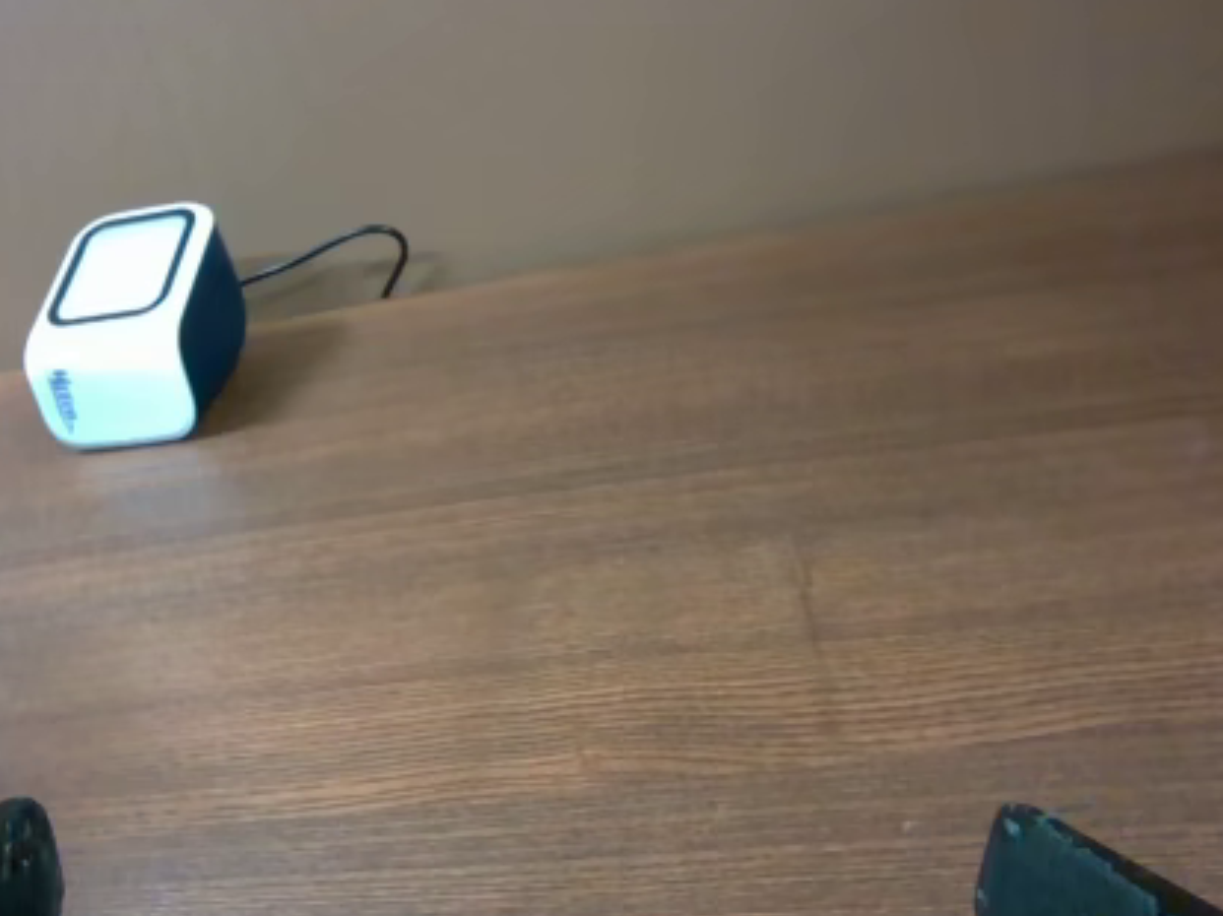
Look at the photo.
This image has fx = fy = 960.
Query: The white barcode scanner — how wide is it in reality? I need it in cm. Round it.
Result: 11 cm
